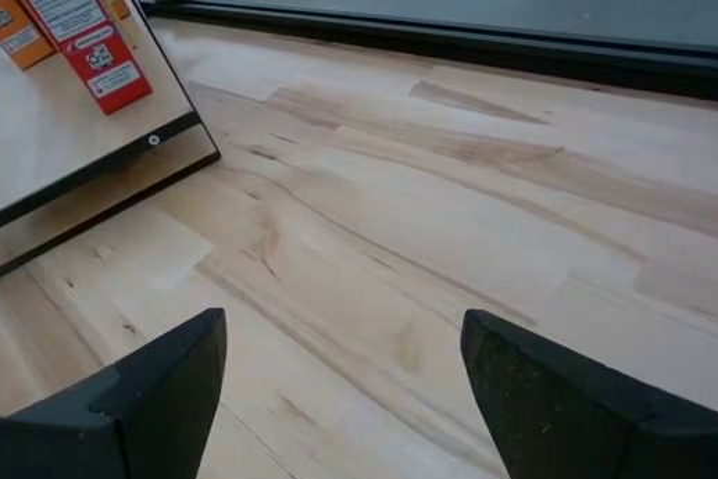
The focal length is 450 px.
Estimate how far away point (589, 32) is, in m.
0.315
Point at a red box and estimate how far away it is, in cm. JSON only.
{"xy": [82, 29], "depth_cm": 32.6}
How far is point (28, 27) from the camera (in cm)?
48.7
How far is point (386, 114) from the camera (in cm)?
34.0
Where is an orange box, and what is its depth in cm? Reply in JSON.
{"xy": [20, 39], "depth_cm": 49.0}
